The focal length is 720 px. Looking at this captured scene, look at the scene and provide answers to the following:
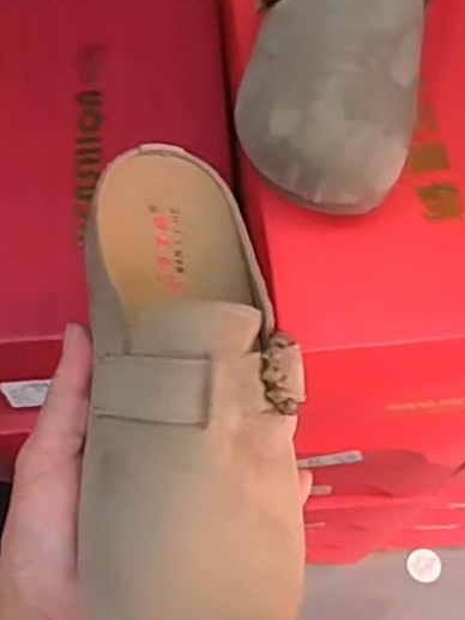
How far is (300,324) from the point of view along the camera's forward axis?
0.373 m

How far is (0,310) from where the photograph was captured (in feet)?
1.398

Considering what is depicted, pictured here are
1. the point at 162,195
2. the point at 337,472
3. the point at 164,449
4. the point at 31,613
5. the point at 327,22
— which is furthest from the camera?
the point at 337,472

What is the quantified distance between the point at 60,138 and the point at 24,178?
0.036m

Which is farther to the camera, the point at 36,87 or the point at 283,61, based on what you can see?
the point at 36,87

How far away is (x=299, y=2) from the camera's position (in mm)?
391

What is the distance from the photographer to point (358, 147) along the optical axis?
0.355 meters

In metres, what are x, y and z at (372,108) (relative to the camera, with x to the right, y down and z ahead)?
(0.064, -0.092, 0.364)

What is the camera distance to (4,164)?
0.467 metres

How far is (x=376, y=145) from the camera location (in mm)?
358

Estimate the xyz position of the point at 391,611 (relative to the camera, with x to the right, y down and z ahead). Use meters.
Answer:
(0.220, 0.416, 0.955)

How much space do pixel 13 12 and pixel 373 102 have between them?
284mm

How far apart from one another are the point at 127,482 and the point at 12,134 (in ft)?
1.009

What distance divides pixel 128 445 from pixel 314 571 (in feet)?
2.622

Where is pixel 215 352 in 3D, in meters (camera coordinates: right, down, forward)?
(-0.006, 0.015, 0.238)

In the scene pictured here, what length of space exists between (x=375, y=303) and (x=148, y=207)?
0.131 meters

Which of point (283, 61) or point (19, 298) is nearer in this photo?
point (283, 61)

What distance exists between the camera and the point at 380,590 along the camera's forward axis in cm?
95.6

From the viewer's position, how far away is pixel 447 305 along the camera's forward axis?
38.1 centimetres

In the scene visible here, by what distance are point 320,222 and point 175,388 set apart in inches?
7.08

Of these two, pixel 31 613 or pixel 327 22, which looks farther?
pixel 327 22

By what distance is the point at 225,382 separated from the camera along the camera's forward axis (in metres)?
0.242

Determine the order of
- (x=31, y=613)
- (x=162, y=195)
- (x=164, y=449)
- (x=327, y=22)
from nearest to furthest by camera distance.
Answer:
(x=164, y=449) → (x=31, y=613) → (x=162, y=195) → (x=327, y=22)
